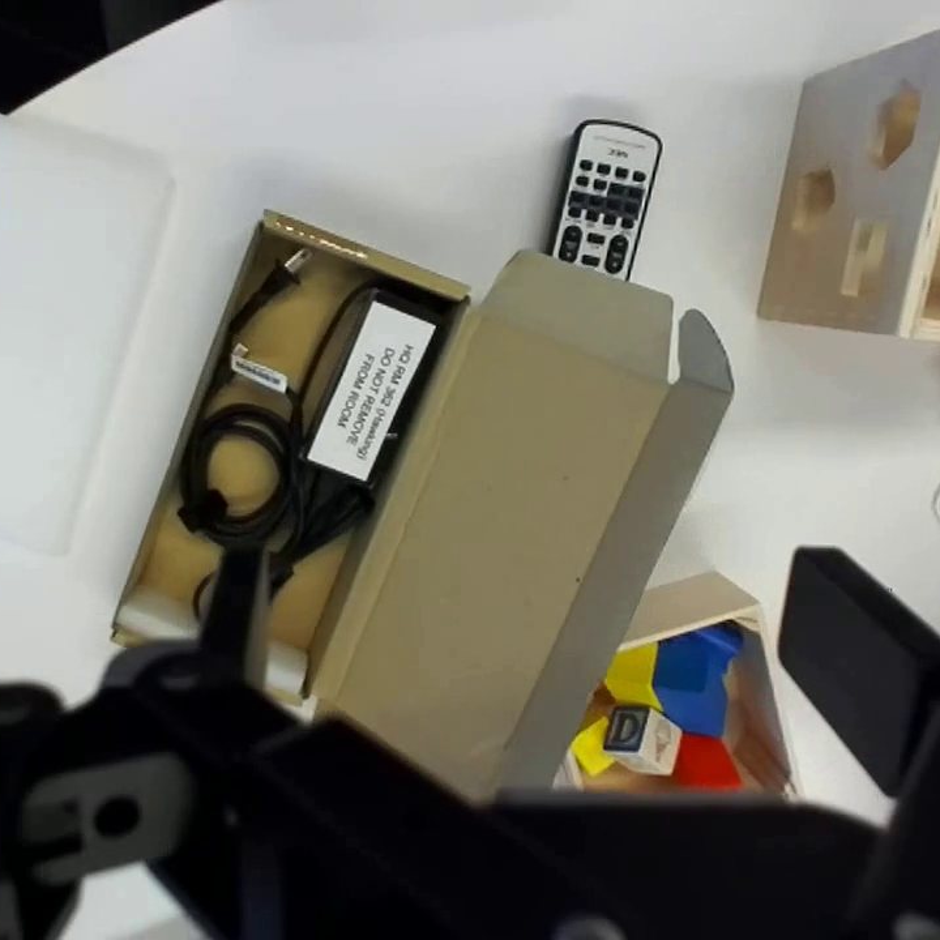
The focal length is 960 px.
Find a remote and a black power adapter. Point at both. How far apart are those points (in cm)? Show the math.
Remote: pixel (609, 197), depth ≈ 54.3 cm
Black power adapter: pixel (374, 391), depth ≈ 54.6 cm
Difference in the image plane ≈ 17.2 cm
Depth difference = 54.6 - 54.3 = 0.3 cm
Straight-line distance = sqrt(difference in the image plane^2 + depth difference^2) = sqrt(17.2^2 + 0.3^2) = 17.2 cm
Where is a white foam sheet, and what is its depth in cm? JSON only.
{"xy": [22, 327], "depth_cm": 56.2}
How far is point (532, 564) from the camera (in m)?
0.496
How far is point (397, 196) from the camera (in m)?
0.557
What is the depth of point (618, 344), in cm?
47.8
